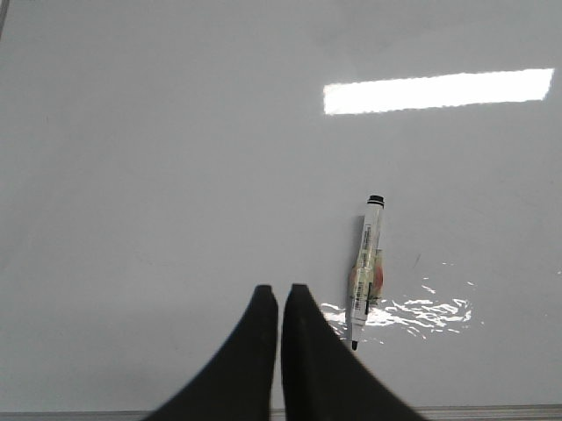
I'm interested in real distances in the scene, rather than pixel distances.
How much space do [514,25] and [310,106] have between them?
0.245 m

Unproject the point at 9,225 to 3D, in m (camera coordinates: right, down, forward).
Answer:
(-0.262, 0.032, 0.421)

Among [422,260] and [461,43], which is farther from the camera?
[461,43]

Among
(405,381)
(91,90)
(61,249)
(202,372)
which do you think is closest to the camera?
(202,372)

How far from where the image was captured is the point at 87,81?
46.4 cm

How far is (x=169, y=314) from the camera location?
1.303 ft

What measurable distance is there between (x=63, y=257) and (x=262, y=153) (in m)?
0.214

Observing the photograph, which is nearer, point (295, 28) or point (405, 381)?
point (405, 381)

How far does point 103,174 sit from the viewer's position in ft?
1.427

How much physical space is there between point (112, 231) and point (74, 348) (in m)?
0.108

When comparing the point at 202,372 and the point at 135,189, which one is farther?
the point at 135,189

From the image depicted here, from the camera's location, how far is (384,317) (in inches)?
15.61

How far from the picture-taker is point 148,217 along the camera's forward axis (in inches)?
16.63

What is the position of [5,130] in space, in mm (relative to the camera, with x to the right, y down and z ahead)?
(-283, -64, 449)

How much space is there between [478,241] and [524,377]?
123 millimetres

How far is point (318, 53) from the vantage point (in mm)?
473

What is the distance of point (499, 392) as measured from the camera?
37.9 cm

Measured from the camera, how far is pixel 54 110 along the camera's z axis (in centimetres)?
45.5

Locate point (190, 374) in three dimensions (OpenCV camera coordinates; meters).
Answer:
(-0.080, 0.159, 0.383)

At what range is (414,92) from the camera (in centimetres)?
46.0

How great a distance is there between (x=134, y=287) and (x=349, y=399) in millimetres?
372

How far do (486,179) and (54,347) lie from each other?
43.5 centimetres

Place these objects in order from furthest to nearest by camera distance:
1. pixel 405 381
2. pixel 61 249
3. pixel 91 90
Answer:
pixel 91 90 → pixel 61 249 → pixel 405 381
